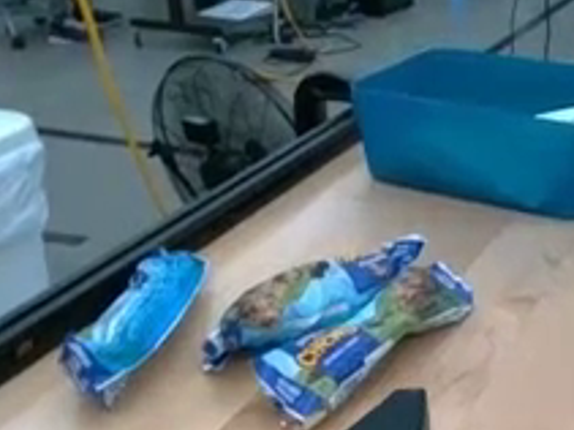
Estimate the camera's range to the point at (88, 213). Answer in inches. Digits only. 114.5
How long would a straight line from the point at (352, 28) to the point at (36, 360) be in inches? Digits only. 171.3
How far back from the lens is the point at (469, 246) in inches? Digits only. 20.5
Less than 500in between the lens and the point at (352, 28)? yep
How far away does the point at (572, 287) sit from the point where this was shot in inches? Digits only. 18.3
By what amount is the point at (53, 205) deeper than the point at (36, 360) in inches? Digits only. 99.7
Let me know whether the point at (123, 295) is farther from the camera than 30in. nope
